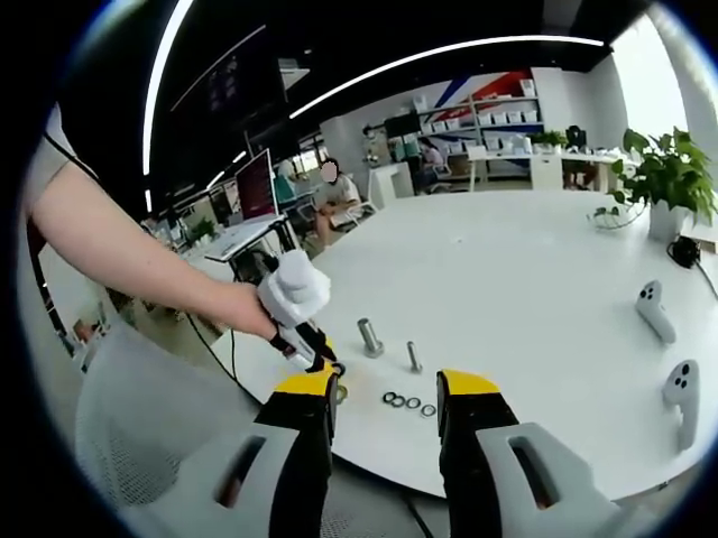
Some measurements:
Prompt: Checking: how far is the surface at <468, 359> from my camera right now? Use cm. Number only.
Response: 30.6

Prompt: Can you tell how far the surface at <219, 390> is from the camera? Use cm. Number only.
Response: 35.5

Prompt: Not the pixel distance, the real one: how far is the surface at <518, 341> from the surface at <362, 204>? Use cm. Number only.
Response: 245.2

